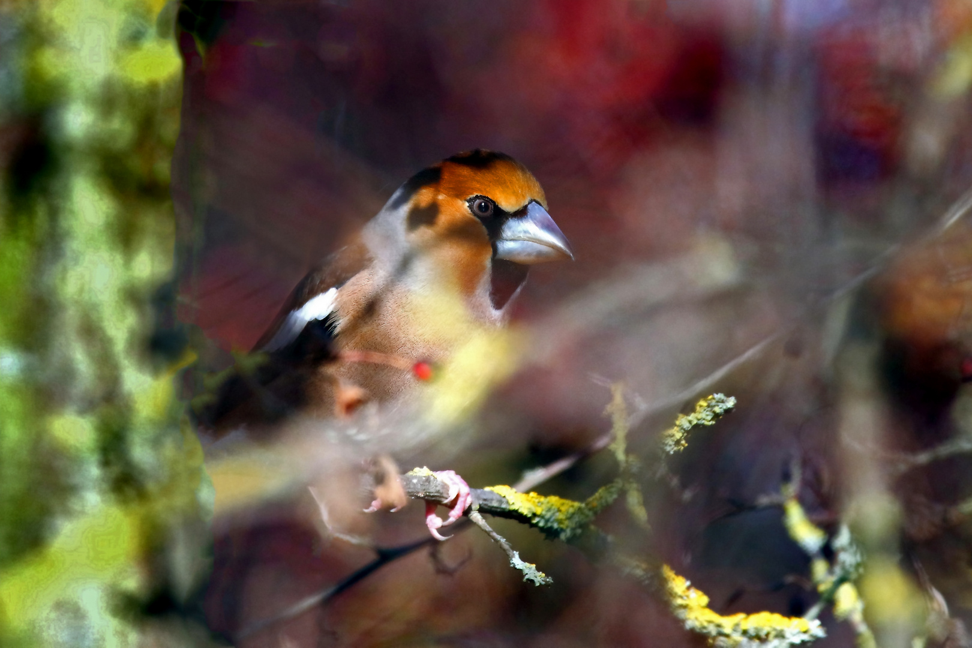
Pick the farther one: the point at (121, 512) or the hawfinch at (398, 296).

the hawfinch at (398, 296)

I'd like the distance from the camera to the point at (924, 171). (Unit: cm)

31.6 cm

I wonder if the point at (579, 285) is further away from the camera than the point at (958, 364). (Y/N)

N

